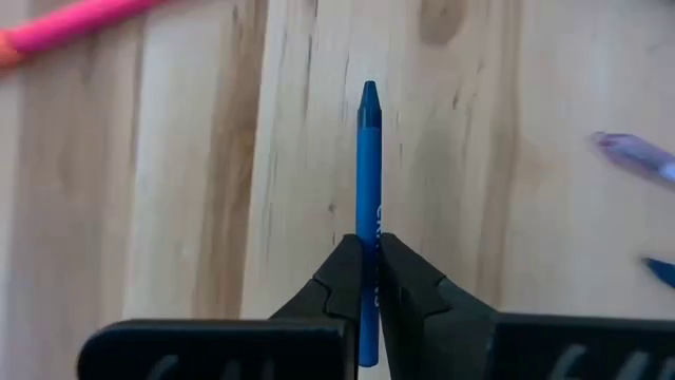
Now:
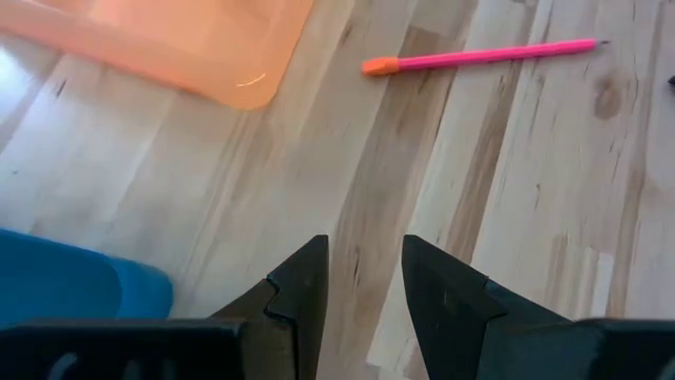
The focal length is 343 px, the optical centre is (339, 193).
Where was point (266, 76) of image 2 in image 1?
out of view
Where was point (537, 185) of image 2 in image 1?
[329, 205]
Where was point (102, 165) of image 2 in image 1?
out of view
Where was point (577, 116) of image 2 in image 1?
[388, 51]
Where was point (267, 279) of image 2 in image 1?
on the gripper
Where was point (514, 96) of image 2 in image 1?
[265, 41]
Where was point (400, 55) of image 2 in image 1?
[31, 11]
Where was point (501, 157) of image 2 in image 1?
[257, 171]
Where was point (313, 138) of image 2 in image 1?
out of view
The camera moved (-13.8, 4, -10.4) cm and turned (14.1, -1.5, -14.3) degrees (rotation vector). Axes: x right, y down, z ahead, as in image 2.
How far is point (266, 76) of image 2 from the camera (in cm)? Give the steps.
Same point in image 1: out of view, so can't triangulate
Estimated depth ≈ 23.8 cm
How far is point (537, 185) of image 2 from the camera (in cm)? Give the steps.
Same point in image 1: (329, 205)
Lens distortion: small
With the camera's turn undone = (329, 205) rotated by (-14.1, 1.5, 14.3) degrees = (324, 289)
Disparity in x = 324 - 537 = -213 px
Pixels from centre = 324 - 339 = -15 px
Depth = (focal length × move right - pixels from centre × move ahead) / disparity = (343 × (-13.8) - (-15) × (-10.4)) / (-213) = (-4733.4 - 156) / (-213) = -4889.4 / (-213) = 23.0 cm
